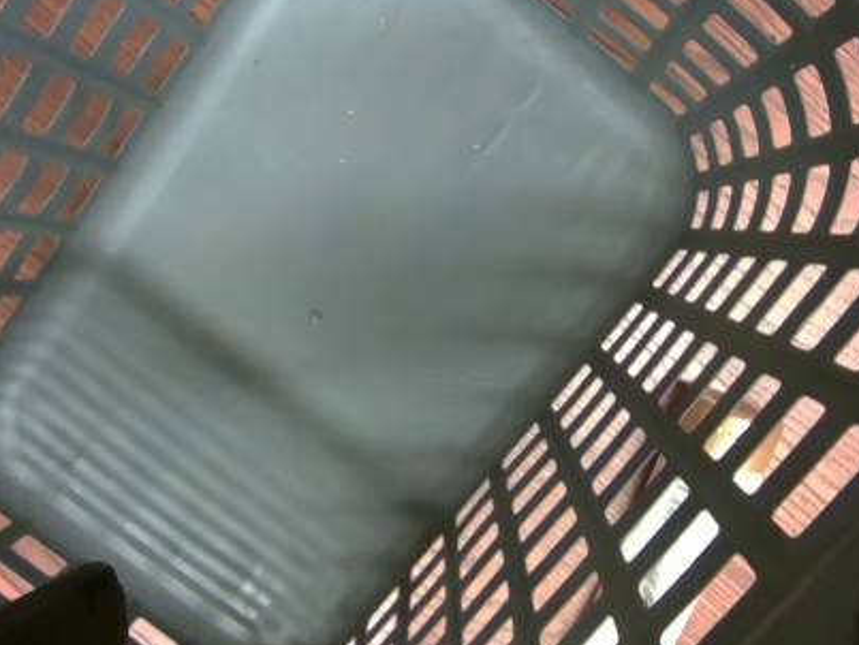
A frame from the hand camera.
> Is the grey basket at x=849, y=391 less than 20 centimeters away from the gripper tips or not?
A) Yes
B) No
A) Yes
